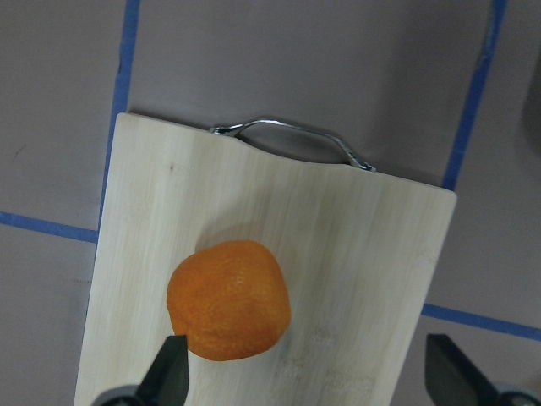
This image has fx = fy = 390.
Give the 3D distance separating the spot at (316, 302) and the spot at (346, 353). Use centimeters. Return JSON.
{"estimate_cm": 4.7}

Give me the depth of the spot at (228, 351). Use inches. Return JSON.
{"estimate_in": 8.6}

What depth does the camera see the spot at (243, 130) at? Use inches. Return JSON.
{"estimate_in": 10.6}

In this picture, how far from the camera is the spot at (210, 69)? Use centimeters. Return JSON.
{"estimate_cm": 26.3}

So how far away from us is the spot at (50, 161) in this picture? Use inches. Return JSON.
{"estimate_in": 10.9}

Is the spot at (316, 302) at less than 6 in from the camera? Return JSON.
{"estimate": false}

